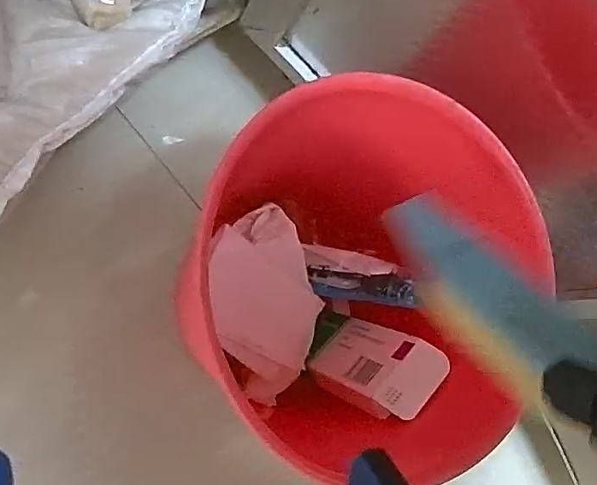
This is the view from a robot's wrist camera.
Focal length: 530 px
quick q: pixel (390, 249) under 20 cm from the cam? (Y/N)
N
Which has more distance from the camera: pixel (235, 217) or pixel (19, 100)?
pixel (235, 217)
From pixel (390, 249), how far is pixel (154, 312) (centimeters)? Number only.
20.9
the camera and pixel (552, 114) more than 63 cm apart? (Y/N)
N
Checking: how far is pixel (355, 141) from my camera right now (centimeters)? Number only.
32.8
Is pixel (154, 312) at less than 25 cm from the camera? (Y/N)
N
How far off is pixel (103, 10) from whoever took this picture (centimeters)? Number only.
30.4
